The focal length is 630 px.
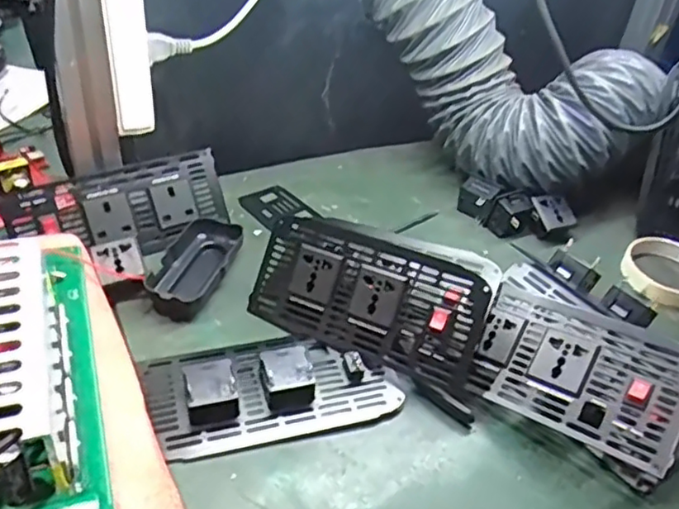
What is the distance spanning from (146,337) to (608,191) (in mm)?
499

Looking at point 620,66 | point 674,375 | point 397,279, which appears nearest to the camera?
point 674,375

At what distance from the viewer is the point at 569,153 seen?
2.027 feet

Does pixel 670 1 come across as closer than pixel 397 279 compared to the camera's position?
No

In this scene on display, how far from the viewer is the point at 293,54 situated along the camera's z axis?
0.62 metres

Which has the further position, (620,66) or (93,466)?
(620,66)

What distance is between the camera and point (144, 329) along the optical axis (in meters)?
0.51

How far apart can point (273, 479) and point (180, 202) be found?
28.3cm

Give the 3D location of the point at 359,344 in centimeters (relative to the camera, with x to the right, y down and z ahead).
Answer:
(1.6, 7.1, 49.5)

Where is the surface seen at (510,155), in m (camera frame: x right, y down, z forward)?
(0.173, -0.100, 0.637)

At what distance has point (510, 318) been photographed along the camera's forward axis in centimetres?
48.7

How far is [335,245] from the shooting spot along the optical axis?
20.19 inches

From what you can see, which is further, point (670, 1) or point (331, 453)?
point (670, 1)

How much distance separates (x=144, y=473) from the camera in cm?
36.8

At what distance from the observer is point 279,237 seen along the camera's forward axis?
0.53 m

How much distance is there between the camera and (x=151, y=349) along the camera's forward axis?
49.1cm

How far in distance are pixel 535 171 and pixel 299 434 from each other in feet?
1.19

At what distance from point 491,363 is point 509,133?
268mm

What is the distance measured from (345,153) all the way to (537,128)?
0.711 feet

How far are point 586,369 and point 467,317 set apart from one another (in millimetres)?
90

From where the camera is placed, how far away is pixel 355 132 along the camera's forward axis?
28.72 inches

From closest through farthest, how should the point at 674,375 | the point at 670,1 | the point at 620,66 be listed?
the point at 674,375, the point at 620,66, the point at 670,1

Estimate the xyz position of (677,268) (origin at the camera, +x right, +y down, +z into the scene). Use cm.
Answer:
(34.3, 1.4, 64.1)
